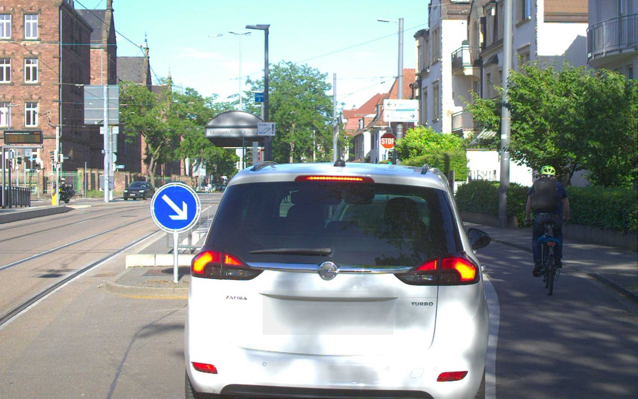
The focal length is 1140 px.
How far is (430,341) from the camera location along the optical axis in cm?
627

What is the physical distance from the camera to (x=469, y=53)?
64.8 meters

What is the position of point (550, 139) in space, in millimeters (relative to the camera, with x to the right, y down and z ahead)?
(7068, -1679, 34419)

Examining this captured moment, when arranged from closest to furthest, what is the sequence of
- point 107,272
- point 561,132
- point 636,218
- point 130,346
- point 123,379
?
point 123,379 < point 130,346 < point 107,272 < point 636,218 < point 561,132

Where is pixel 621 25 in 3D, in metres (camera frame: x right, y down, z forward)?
(10.31, -5.73, 38.57)

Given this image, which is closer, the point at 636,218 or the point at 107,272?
the point at 107,272

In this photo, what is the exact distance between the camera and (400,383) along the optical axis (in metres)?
6.14

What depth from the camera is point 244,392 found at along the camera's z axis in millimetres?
6249

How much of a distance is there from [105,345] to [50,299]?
14.0ft

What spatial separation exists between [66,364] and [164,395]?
5.42 feet

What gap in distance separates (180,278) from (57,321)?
3.29 m

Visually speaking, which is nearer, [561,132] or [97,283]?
[97,283]

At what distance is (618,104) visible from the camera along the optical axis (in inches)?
1112

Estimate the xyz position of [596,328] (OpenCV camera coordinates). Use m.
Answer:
(3.03, 1.43, 12.32)

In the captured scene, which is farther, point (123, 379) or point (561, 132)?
point (561, 132)

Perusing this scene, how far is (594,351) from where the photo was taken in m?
10.7

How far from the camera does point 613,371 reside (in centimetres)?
969

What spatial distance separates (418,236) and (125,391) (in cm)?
299

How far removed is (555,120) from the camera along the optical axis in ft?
100

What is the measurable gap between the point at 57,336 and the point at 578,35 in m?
41.8

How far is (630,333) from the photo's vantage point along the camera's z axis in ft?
39.2

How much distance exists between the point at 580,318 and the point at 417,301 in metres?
7.45

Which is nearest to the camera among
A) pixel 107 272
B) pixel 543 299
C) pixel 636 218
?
pixel 543 299
